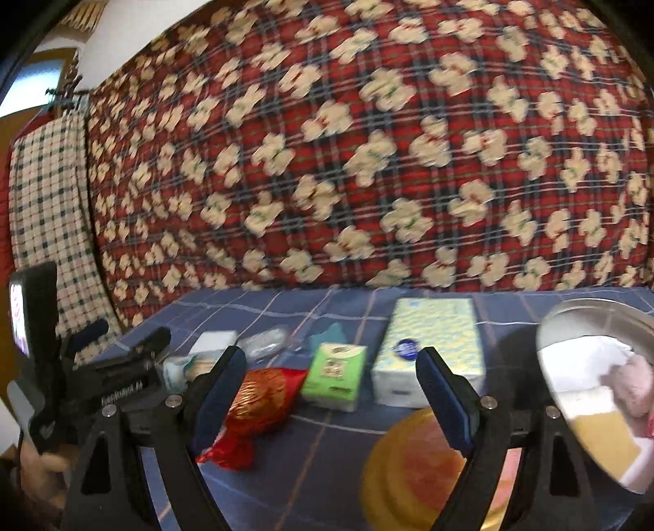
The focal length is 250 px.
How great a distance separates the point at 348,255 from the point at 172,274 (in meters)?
0.516

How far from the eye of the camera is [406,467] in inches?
4.20

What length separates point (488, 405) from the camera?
0.217 ft

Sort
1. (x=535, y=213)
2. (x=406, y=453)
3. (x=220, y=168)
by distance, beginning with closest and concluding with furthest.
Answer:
(x=406, y=453) < (x=535, y=213) < (x=220, y=168)

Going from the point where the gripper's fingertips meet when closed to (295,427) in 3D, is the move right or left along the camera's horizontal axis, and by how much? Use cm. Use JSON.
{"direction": "left", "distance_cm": 3.3}

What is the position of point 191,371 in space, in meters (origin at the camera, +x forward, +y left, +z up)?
(0.233, 0.152, -0.098)

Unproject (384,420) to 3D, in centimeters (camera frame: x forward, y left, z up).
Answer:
(19.7, -4.9, -12.5)

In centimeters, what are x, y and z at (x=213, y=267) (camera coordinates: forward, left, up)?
(54.3, 27.1, 3.3)

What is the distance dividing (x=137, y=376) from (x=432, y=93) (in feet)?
1.510

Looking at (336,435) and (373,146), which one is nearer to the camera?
(336,435)

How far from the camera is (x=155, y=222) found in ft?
1.816

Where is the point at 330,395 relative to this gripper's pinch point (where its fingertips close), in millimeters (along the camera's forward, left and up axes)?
(77, 1, -64)

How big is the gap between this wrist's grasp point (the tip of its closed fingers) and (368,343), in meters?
0.190

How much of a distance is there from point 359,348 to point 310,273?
0.765ft

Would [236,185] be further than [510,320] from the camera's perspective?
Yes

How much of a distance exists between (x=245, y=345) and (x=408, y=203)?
0.305 meters

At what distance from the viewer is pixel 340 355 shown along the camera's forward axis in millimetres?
245

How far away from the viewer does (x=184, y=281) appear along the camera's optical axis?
0.608 meters

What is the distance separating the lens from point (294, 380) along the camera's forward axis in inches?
8.66

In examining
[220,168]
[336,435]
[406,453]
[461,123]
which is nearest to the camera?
[406,453]

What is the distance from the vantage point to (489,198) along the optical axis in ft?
1.046

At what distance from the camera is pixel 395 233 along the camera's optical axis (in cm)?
38.4

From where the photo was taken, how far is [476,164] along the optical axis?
302 millimetres

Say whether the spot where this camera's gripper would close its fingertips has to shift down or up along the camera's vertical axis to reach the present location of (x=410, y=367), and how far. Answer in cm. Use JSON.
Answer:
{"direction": "down", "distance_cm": 3.4}

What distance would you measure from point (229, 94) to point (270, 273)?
1.216 ft

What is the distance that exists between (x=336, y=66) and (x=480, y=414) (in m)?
0.440

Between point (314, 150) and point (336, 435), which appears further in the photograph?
point (314, 150)
